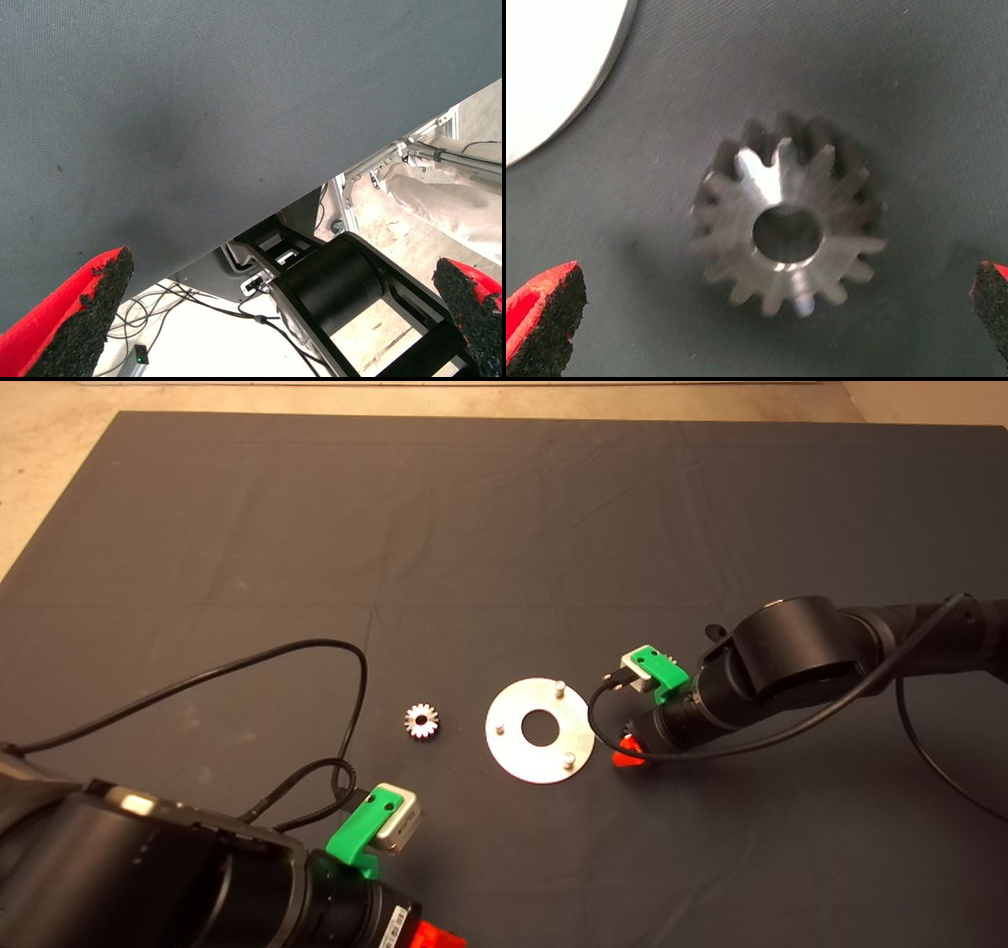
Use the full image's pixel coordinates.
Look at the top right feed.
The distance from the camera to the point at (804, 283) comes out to 10.2 cm.
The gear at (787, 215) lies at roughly 10.8 cm from the camera.
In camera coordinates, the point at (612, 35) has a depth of 9.5 cm.
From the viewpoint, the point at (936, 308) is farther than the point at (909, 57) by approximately 2.5 cm.
